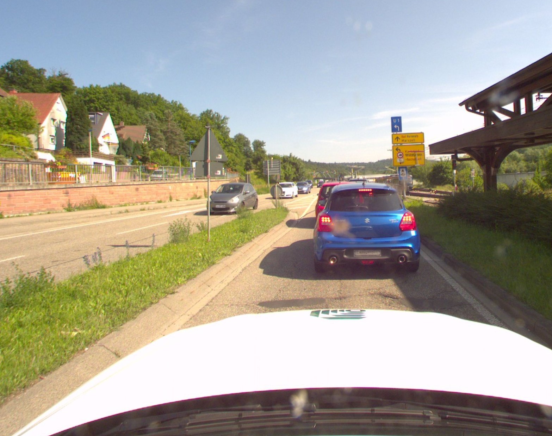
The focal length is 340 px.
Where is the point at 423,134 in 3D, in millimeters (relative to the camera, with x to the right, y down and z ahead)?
(8328, -4621, 17739)

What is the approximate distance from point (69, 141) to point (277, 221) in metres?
54.7

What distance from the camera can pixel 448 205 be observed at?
10.4 m

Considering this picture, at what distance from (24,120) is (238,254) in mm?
30966

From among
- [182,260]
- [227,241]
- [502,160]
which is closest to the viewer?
[182,260]

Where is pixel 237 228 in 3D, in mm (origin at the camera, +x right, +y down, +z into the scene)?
(-977, 244, 9799)

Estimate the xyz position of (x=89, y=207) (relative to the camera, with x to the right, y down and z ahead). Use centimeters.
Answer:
(-978, -71, 2046)

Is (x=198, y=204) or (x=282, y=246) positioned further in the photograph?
(x=198, y=204)

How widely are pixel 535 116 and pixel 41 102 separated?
65994 mm

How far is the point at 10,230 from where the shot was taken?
13.2 meters

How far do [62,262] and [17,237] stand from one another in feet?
17.9

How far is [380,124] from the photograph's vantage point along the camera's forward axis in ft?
58.7

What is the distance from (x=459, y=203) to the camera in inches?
381

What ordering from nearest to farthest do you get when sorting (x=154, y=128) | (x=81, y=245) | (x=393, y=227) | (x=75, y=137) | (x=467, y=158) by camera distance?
(x=393, y=227)
(x=81, y=245)
(x=467, y=158)
(x=75, y=137)
(x=154, y=128)

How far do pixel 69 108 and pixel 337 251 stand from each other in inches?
2461

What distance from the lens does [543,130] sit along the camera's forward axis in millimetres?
7376

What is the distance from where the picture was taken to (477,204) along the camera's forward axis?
27.8 feet

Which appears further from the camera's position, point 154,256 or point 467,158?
point 467,158

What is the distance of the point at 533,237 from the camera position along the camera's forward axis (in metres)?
6.34

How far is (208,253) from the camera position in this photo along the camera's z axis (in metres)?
6.68

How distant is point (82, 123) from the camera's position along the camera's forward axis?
184 feet

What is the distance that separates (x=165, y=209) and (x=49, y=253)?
12365 millimetres

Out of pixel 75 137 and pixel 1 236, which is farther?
pixel 75 137
